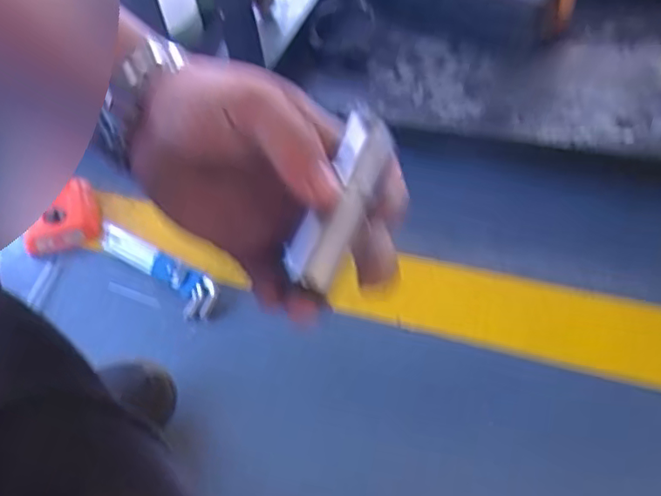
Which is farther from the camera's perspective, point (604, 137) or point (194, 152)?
point (604, 137)

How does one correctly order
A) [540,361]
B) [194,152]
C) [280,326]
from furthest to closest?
[280,326]
[540,361]
[194,152]

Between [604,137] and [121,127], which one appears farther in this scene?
[604,137]

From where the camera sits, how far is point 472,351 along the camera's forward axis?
682 mm

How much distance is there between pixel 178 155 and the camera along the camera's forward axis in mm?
282

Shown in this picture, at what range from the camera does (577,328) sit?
69.7cm

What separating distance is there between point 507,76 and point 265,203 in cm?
71.2

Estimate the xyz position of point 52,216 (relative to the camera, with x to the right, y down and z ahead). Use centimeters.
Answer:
(-41.1, -4.6, 88.0)

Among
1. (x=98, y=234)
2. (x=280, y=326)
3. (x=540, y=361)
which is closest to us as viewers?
(x=540, y=361)

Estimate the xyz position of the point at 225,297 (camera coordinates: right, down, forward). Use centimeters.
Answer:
(-13.7, 6.4, 77.0)

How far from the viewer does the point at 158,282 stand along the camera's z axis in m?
0.787

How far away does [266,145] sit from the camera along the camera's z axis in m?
0.251

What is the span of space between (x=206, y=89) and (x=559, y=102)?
2.229ft

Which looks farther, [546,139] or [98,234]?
[98,234]

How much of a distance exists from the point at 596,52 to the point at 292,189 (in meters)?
0.819

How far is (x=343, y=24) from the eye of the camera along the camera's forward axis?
3.435 feet

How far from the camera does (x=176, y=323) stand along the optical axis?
0.774 meters

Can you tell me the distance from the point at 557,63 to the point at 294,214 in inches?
31.29

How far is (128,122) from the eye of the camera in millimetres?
289

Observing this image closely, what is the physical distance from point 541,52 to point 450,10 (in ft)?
0.540

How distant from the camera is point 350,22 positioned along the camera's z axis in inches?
40.53

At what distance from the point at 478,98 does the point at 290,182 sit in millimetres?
710

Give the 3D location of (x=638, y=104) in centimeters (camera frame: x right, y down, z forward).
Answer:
(41.2, -19.3, 82.4)
